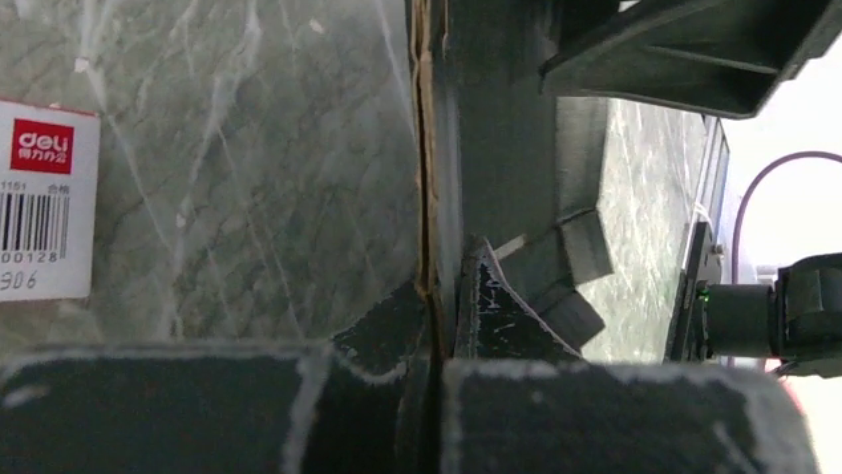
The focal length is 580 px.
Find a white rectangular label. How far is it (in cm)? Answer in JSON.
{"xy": [9, 150], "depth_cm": 10.7}
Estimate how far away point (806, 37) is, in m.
0.179
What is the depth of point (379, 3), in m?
0.218
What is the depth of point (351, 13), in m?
0.206
